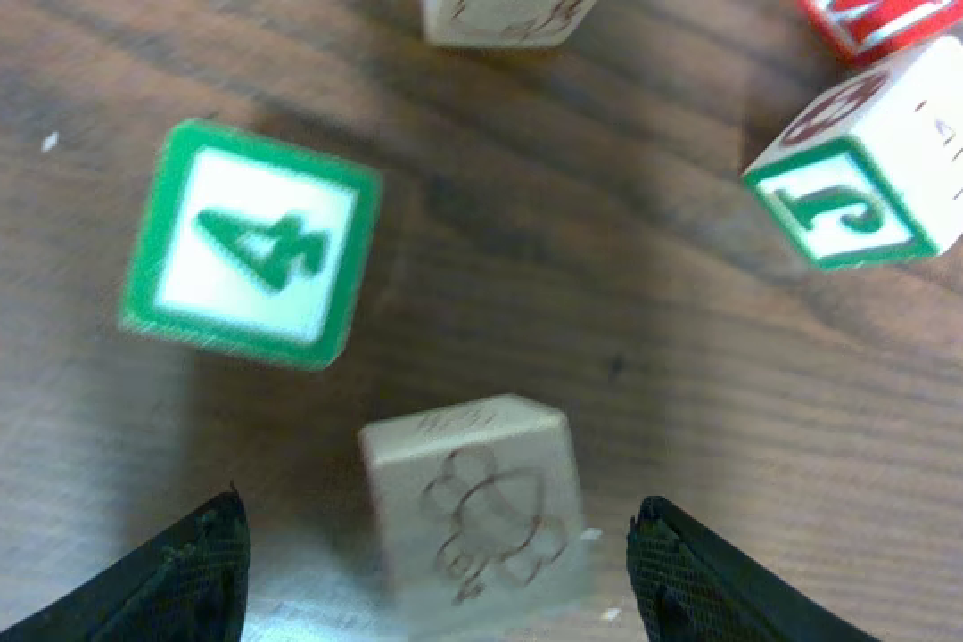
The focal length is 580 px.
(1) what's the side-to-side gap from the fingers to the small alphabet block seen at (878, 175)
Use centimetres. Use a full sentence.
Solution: Lining my fingers up with the small alphabet block seen at (878, 175) takes a sideways move of 8.0 centimetres to the right.
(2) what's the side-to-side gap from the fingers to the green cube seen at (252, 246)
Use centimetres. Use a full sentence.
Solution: Lining my fingers up with the green cube seen at (252, 246) takes a sideways move of 2.6 centimetres to the left.
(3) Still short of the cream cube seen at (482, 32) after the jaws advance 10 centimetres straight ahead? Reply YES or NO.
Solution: NO
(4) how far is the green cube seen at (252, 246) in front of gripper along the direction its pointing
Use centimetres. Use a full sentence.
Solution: In the pointing direction, the distance still to close between the jaws and the green cube seen at (252, 246) is 0.7 centimetres.
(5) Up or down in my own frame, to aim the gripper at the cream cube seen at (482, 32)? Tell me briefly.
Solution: It's up.
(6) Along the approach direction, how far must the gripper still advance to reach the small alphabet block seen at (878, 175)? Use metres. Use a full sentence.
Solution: Looking down the gripper's axis, the fingertips are behind the small alphabet block seen at (878, 175) by 0.035 metres.
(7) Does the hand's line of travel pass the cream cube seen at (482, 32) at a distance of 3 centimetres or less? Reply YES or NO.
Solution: NO
